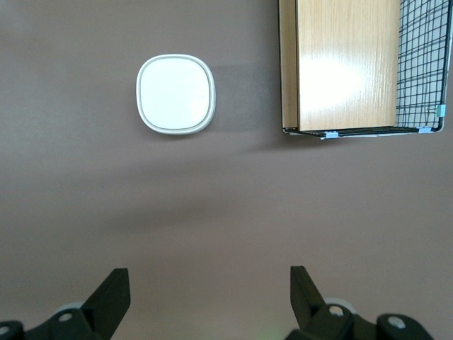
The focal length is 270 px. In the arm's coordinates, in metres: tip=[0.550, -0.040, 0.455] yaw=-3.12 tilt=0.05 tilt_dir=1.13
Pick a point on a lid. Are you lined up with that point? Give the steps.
Lid: pixel (175, 83)
Where the gripper would land: (230, 159)
Gap right in the picture ≈ -0.087 m
Gap up in the picture ≈ 0.146 m
Picture right, in the arm's axes = (cos(yaw), sin(yaw)) = (cos(-3.12), sin(-3.12)) = (-1.000, -0.022)
Picture up, in the arm's axes = (-sin(yaw), cos(yaw)) = (0.022, -1.000)
Move = gap right * picture right + gap up * picture up = -0.087 * (-1.000, -0.022) + 0.146 * (0.022, -1.000) = (0.090, -0.144) m
Target = tip + move = (0.550, -0.040) + (0.090, -0.144) = (0.640, -0.184) m
Distance to move = sqrt(0.090^2 + (-0.144)^2) = 0.170 m
Lined up (within 0.02 m)? 0.170 >= 0.02, so no
